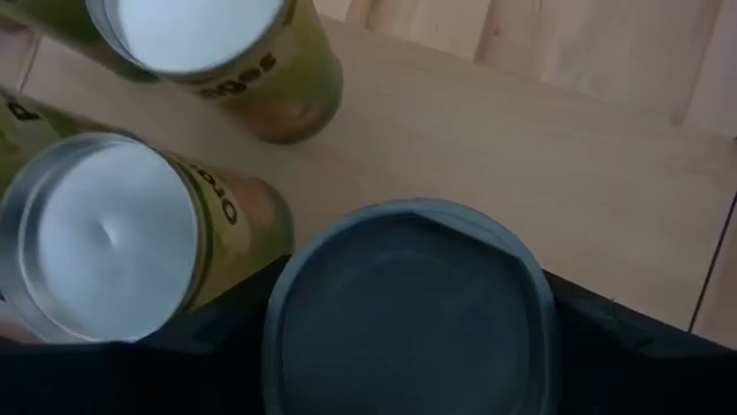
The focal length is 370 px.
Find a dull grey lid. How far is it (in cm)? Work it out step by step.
Location: (410, 326)
Edges: (268, 307), (553, 307)
Apparent span = 553 - 268 = 285 px
Actual span: about 6.1 cm
Depth = focal length * actual span / apparent span = 370 * 6.1 / 285 = 7.9 cm
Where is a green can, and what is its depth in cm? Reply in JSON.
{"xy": [58, 17], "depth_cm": 16.9}
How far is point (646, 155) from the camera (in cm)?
19.7
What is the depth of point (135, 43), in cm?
11.9
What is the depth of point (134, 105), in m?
0.22
